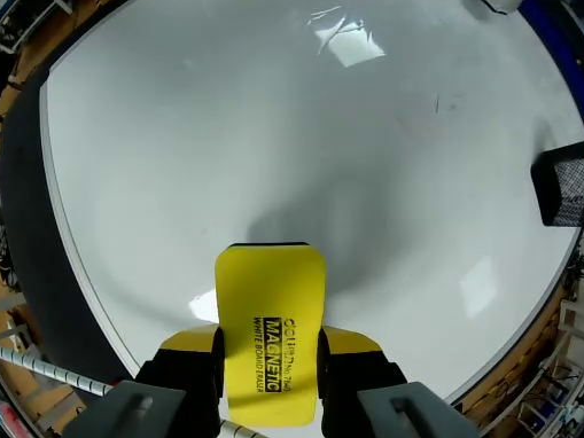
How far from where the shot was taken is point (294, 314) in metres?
0.094

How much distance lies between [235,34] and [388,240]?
20.2 centimetres

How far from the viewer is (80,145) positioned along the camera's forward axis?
151mm

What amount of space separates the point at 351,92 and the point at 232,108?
0.088 m

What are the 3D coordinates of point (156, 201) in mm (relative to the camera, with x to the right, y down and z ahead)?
(-96, -13, 152)

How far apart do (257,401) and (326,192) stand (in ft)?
0.424

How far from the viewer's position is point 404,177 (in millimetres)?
158

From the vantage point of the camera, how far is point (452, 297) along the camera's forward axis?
0.158 metres

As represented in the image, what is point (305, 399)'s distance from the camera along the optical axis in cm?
9.3

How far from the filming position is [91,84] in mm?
151

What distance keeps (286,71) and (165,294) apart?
187 mm

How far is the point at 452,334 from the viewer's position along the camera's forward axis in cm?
15.7

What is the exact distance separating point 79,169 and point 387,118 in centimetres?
26.0

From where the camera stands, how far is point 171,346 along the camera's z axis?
0.073 meters

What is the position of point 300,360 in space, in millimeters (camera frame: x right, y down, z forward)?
(5, 62, 94)

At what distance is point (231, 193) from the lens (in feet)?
0.506

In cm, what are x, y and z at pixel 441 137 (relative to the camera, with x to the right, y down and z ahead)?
(12.1, -6.5, 15.9)

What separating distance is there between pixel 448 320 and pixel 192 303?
20.2 centimetres
